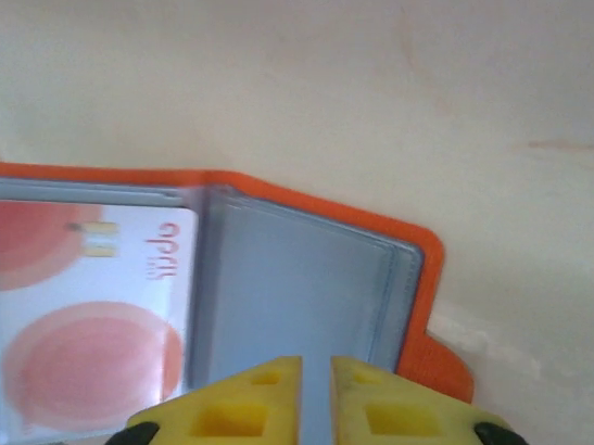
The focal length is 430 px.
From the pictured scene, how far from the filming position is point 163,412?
0.068m

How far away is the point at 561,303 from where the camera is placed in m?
0.100

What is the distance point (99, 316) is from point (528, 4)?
14.4 cm

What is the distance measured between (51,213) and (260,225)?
0.059m

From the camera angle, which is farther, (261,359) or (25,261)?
(261,359)

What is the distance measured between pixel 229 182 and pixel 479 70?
0.083 m

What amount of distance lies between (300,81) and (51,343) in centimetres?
11.1

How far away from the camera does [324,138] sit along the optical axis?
124mm

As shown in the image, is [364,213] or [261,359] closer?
[364,213]

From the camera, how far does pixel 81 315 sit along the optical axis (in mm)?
134

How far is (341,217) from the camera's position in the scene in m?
0.125

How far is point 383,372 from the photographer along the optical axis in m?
0.082

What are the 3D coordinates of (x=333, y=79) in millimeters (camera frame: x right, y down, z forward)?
(10, -40, 119)

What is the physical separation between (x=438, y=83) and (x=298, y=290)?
7.3 centimetres

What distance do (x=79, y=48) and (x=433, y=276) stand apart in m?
0.160

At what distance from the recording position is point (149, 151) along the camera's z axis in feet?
0.533

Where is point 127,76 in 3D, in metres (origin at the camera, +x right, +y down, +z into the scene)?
(-0.063, -0.055, 0.161)

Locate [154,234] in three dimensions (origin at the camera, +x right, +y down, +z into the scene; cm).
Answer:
(-4.4, 0.4, 13.3)

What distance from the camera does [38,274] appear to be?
0.408ft

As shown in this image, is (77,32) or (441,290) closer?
(441,290)

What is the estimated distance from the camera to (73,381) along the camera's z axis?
0.141 m

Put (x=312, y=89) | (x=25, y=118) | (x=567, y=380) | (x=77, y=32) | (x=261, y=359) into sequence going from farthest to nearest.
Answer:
(x=25, y=118) → (x=77, y=32) → (x=261, y=359) → (x=312, y=89) → (x=567, y=380)

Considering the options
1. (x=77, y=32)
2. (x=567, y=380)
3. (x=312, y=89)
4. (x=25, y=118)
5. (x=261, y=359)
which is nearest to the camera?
(x=567, y=380)
